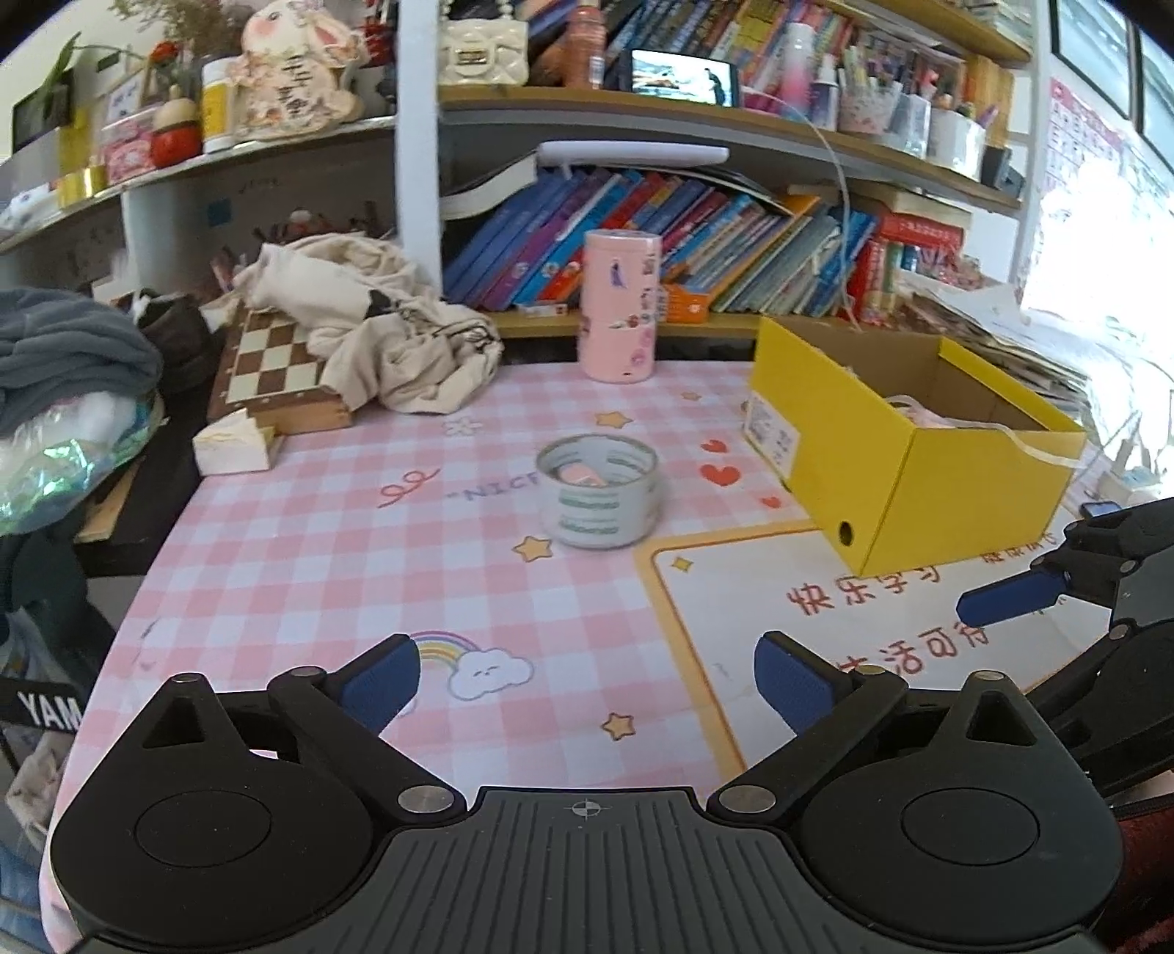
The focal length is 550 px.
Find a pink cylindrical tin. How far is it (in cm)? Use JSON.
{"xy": [621, 263], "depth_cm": 52.4}
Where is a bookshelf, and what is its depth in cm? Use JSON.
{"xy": [588, 117], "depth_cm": 58.6}
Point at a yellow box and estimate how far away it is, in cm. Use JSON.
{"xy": [899, 494], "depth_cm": 30.7}
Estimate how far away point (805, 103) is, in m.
0.54
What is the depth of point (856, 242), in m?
0.71
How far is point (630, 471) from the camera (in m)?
0.41
